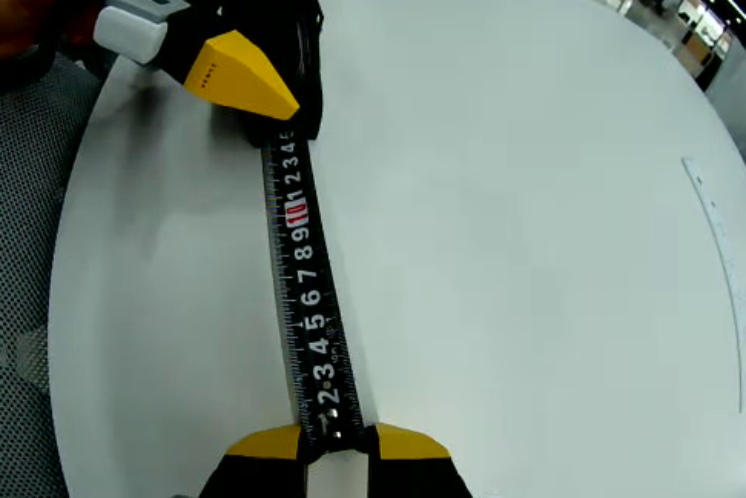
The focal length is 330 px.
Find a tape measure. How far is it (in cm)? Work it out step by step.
Position in the image: (312, 332)
Endpoints: (279, 300), (334, 289)
Span in pixels = sqrt((334 - 279)^2 + (300 - 289)^2) = 56 px
Actual span: about 2.2 cm
Depth = focal length * actual span / span in pixels = 330 * 2.2 / 56 = 13.0 cm
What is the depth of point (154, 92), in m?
0.189
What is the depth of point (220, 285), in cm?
14.3
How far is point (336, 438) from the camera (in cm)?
10.5
